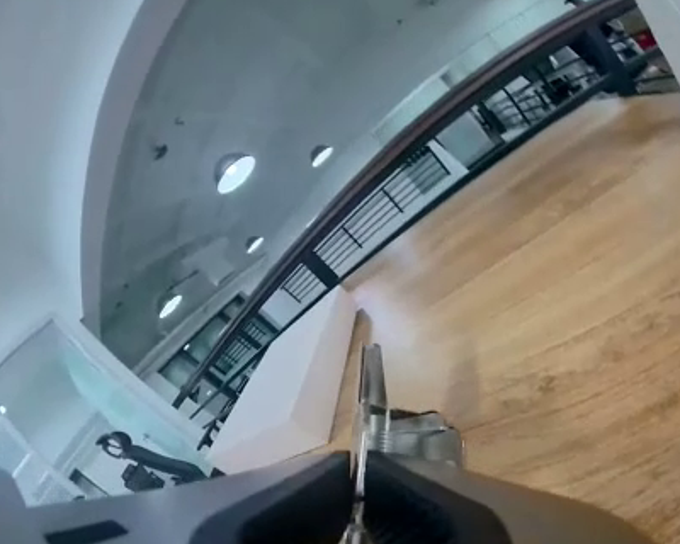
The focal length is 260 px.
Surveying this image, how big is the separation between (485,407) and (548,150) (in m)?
0.545

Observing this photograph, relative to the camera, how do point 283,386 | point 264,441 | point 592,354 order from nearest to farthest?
point 592,354
point 264,441
point 283,386

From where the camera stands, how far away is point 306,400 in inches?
10.12

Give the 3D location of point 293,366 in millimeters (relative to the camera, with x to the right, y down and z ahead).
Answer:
(-68, 133, 347)

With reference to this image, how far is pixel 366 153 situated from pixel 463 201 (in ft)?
19.244

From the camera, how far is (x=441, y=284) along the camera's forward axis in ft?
1.122

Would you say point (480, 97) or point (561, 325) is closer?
point (561, 325)

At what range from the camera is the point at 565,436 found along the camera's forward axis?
0.293ft

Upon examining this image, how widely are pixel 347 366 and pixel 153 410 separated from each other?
2503mm

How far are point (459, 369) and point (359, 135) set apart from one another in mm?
6353

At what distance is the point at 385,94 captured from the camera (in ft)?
16.587

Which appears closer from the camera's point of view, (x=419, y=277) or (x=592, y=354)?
(x=592, y=354)

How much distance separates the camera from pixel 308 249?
1012 millimetres

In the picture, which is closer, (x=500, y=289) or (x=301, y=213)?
(x=500, y=289)

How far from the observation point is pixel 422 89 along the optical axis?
5.227m

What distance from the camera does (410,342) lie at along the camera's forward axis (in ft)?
0.936

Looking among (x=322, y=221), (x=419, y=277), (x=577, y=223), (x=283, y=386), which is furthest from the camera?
(x=322, y=221)

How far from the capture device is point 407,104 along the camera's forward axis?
543.2 centimetres

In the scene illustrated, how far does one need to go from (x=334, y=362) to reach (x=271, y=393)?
100 millimetres

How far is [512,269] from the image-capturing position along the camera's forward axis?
0.243 meters

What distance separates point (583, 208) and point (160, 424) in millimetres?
2910

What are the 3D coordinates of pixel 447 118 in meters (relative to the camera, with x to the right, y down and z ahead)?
(0.306, -0.467, 0.696)

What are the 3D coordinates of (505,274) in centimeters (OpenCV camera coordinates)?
(17.6, -0.3, 24.6)
